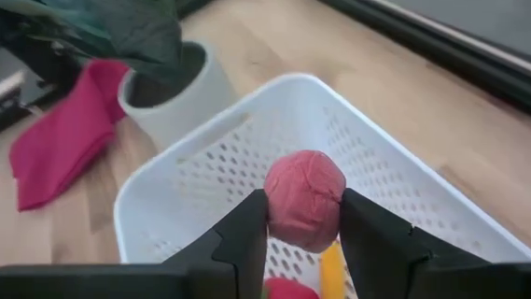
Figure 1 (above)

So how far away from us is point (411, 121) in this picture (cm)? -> 25.2 cm
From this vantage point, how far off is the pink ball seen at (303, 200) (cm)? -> 9.5 cm
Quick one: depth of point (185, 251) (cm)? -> 6.5 cm
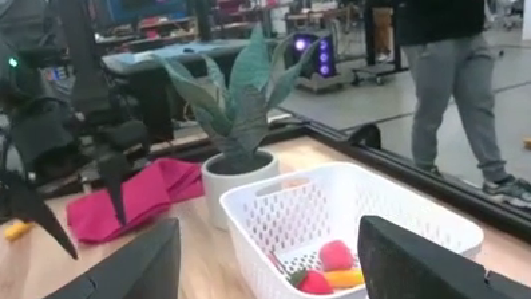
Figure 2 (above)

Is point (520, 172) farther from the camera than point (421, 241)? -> Yep
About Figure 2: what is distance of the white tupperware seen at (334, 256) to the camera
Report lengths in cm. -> 41.9 cm
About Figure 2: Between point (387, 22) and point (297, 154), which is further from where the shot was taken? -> Point (387, 22)
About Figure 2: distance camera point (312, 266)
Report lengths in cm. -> 44.4 cm
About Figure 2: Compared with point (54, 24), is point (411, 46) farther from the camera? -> Yep
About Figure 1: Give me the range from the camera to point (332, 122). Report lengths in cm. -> 20.3 cm
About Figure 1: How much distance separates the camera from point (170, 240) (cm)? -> 20.7 cm
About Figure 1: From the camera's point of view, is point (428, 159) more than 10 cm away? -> Yep
